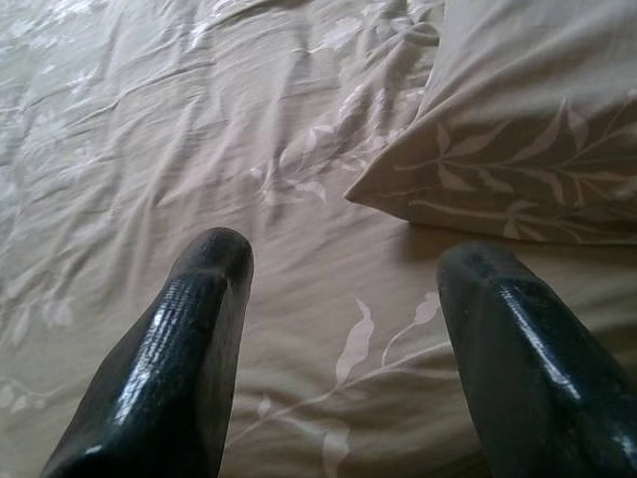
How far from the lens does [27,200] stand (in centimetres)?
53.5

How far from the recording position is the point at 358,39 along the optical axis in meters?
0.558

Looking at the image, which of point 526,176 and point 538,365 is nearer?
point 538,365

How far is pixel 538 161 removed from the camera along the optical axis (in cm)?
32.3

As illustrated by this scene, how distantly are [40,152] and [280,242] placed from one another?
1.294ft

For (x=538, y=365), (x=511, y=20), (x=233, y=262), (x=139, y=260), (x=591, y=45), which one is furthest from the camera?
(x=139, y=260)

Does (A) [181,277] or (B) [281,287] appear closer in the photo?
(A) [181,277]

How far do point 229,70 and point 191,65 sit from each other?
0.065 meters

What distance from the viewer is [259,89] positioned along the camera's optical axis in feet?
1.799

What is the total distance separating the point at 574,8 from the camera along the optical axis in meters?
0.334

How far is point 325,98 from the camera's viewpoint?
512 millimetres

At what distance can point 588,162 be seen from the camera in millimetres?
310

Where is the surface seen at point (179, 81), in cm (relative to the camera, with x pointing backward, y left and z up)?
(-59.7, 19.4, 21.9)

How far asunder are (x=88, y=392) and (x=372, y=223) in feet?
1.182

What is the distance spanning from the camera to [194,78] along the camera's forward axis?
1.939 ft

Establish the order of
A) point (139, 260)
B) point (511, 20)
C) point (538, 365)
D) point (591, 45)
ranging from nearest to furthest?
1. point (538, 365)
2. point (591, 45)
3. point (511, 20)
4. point (139, 260)

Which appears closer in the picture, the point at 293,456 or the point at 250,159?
the point at 293,456

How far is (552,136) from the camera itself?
1.013 ft

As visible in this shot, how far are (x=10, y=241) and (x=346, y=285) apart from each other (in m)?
0.408

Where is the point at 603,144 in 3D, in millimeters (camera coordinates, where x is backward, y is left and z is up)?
(-299, -196, 65)

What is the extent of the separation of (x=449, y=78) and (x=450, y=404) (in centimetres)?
25.3

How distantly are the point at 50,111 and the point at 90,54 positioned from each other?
0.125 m

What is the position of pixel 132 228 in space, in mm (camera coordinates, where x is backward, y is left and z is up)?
(-469, 203, 12)
